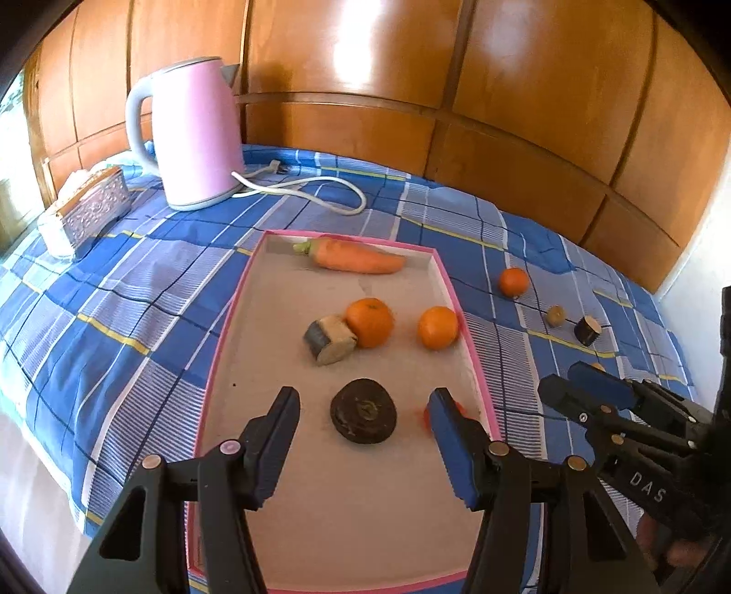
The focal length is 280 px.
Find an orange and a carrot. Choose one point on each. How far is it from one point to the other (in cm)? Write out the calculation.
Orange: pixel (369, 318), depth: about 21.2 cm
Carrot: pixel (336, 254), depth: about 27.0 cm
Gap across the image: about 7.0 cm
Depth gap = 27.0 - 21.2 = 5.8 cm
Straight-line distance = sqrt(gap across the image^2 + depth gap^2) = sqrt(7.0^2 + 5.8^2) = 9.1 cm
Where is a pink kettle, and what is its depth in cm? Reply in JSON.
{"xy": [196, 133], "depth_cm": 28.0}
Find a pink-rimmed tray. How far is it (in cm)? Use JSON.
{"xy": [354, 518], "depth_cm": 14.1}
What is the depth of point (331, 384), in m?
0.203
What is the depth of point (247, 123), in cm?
43.1
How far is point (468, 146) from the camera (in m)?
0.413
